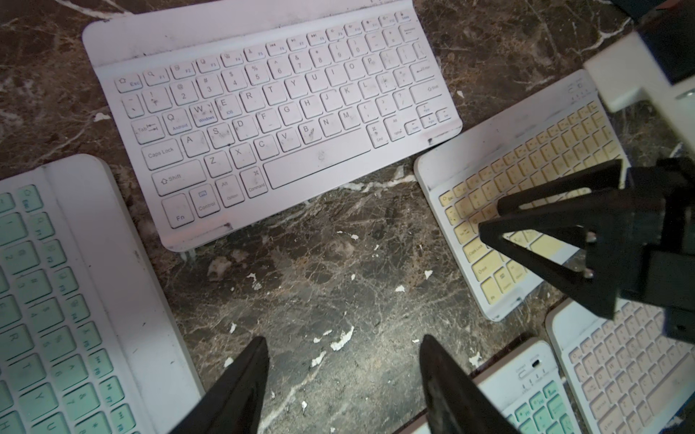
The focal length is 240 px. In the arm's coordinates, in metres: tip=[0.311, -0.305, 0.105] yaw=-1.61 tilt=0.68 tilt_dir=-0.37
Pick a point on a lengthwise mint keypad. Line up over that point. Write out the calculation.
Lengthwise mint keypad: pixel (61, 391)
Where the gripper would land: (311, 305)
Offset right in the image ≈ -0.141 m
Offset up in the image ≈ -0.037 m
Image right, in the arm's axes = (cos(yaw), sin(yaw)) = (cos(-1.61), sin(-1.61)) = (-0.039, -0.999)
Image up, in the arm's axes = (-sin(yaw), cos(yaw)) = (0.999, -0.039)
Move = offset right × image right + offset up × image up = -0.141 × (-0.039, -0.999) + (-0.037) × (0.999, -0.039) = (-0.031, 0.142) m
Goal = tip + move = (0.311, -0.305) + (-0.031, 0.142) = (0.280, -0.163) m
Length of the move = √((-0.031)² + 0.142²) = 0.145 m
Lined up before moving (within 0.02 m)? 0.145 ≥ 0.02, so no
